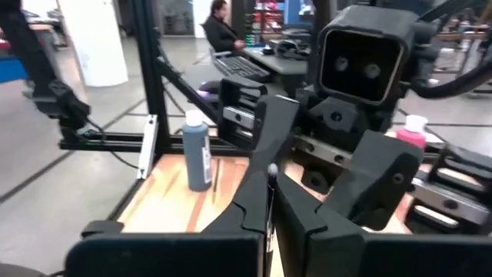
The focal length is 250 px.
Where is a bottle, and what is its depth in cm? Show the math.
Location: (195, 128)
Opposite edges: (184, 152), (209, 149)
Span in the image = √((209 − 184)² + (152 − 149)²) = 25 px
Actual span ≈ 4.8 cm
Depth = focal length × actual span ÷ span in the image = 250 × 4.8 ÷ 25 = 48.0 cm
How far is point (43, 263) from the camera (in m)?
1.277
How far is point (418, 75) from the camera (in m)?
0.141
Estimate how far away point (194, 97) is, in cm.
57.4
